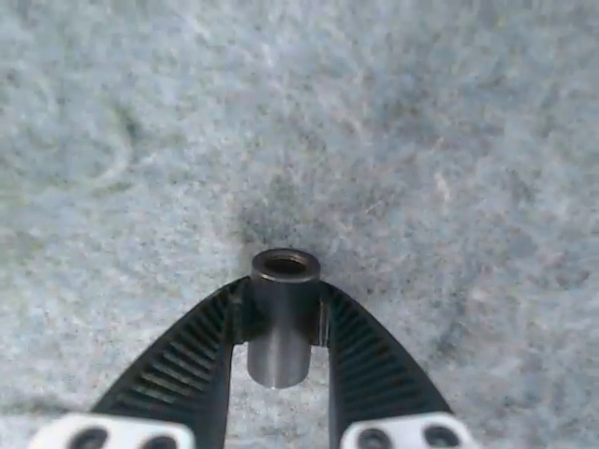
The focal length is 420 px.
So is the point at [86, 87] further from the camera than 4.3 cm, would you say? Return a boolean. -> true
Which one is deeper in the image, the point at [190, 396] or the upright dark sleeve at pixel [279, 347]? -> the upright dark sleeve at pixel [279, 347]
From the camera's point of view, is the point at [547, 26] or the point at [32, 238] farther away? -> the point at [32, 238]
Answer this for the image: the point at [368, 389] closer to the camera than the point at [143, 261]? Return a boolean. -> true
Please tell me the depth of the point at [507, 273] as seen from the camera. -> around 11.8 cm
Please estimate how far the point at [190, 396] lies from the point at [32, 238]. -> around 7.2 cm
